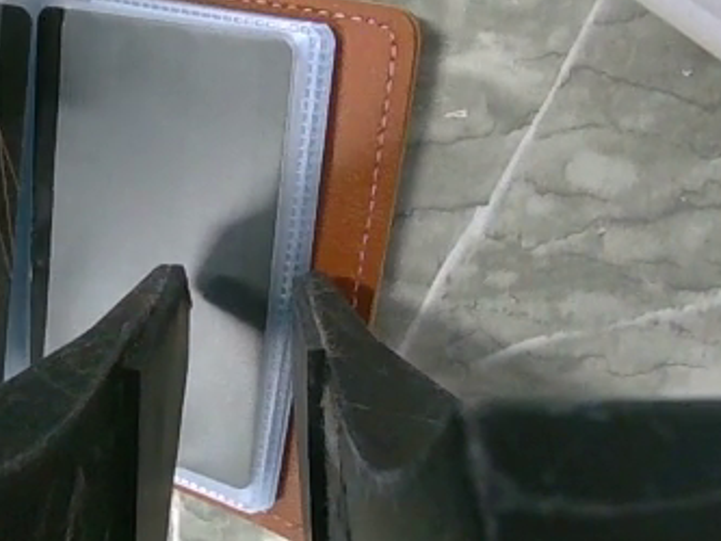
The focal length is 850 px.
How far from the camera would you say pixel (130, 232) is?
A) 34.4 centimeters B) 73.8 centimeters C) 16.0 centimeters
C
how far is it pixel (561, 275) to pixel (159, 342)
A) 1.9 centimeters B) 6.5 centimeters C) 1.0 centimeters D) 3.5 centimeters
B
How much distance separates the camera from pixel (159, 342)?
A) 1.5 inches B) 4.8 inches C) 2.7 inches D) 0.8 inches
B
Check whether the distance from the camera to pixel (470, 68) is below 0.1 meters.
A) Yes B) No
B
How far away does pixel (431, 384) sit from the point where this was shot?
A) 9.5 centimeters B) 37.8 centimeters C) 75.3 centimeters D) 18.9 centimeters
A
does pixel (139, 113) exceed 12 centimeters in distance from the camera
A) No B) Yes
B
